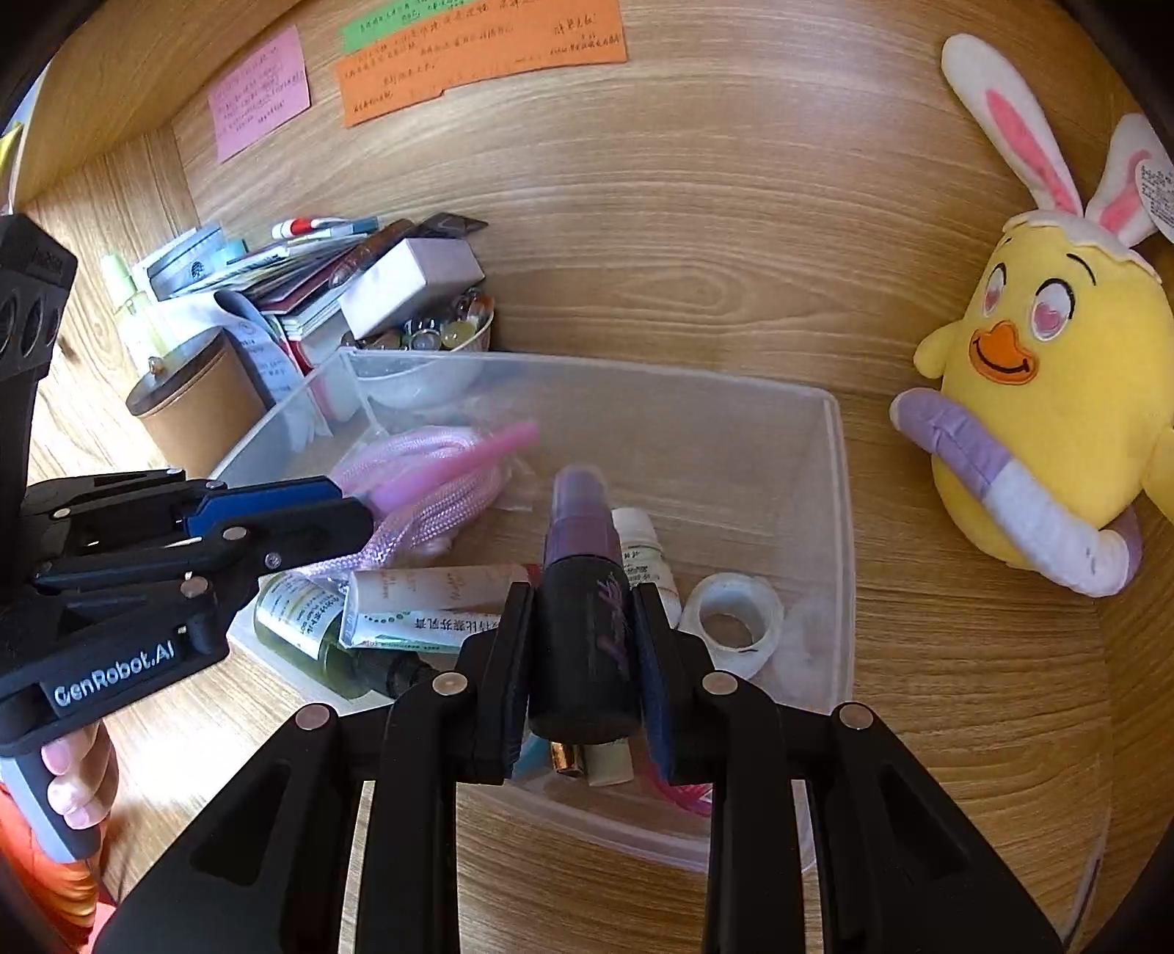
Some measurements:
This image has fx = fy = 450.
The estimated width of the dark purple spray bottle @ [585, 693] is 2.2 cm.
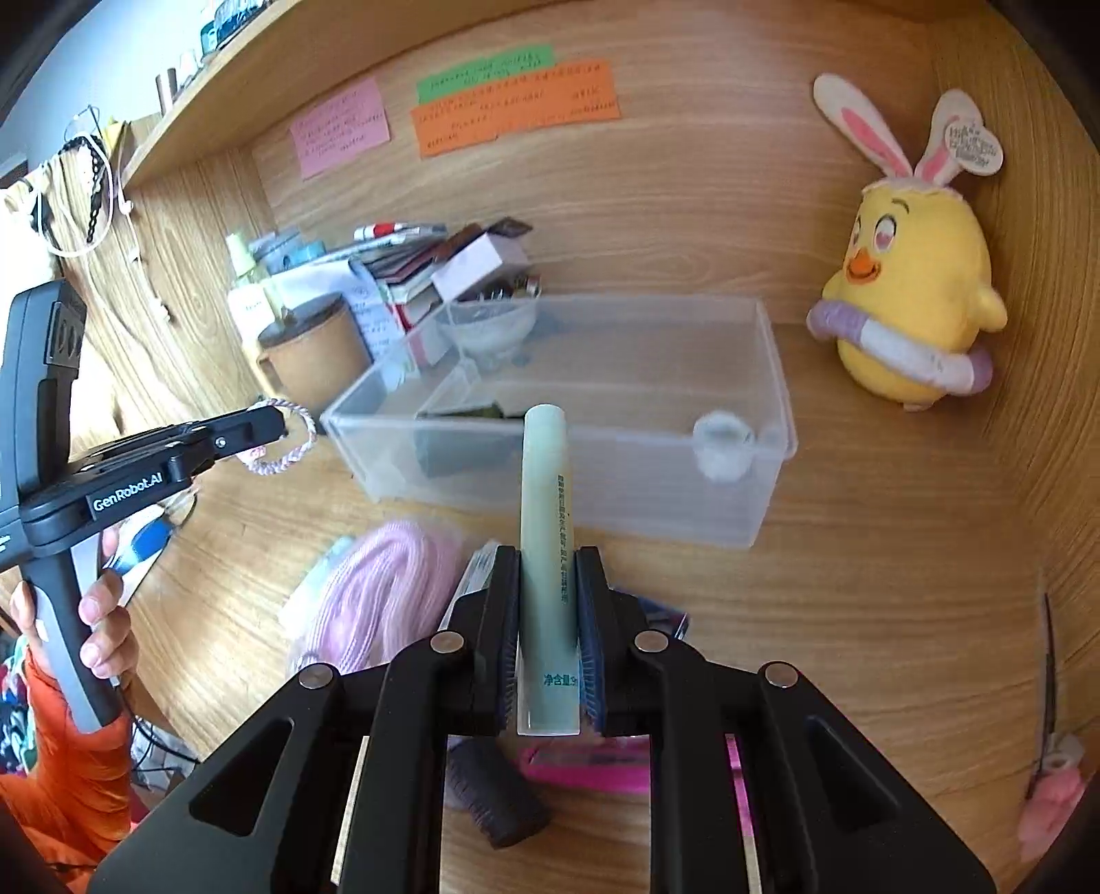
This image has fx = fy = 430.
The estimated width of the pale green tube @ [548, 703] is 1.4 cm.
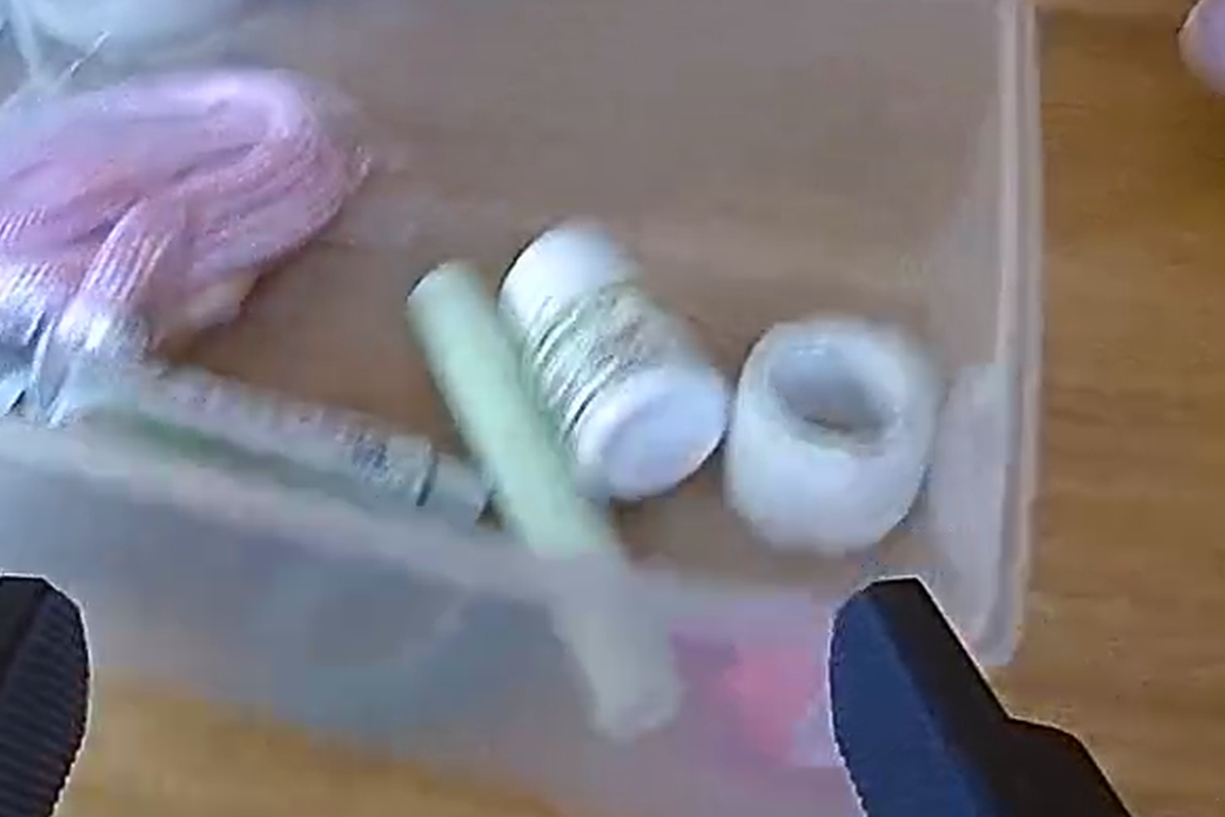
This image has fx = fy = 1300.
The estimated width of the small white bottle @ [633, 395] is 3.0 cm.
